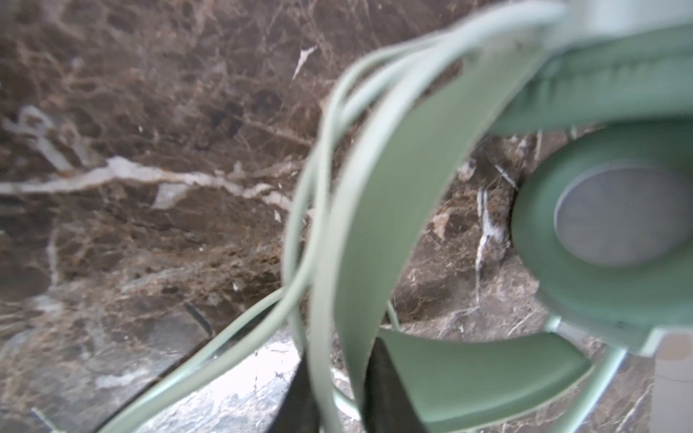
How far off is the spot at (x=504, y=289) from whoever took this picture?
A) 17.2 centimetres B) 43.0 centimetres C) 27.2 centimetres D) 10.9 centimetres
A
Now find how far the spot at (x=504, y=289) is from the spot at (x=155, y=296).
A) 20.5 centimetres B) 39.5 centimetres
A
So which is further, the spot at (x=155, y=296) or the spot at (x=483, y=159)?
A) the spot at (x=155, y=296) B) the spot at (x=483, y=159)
B
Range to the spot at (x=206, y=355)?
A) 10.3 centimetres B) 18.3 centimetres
A
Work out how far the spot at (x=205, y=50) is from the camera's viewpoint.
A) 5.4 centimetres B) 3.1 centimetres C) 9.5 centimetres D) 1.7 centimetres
C
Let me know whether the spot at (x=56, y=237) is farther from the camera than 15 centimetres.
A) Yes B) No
B
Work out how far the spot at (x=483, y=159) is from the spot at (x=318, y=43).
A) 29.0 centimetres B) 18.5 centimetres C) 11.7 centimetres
C
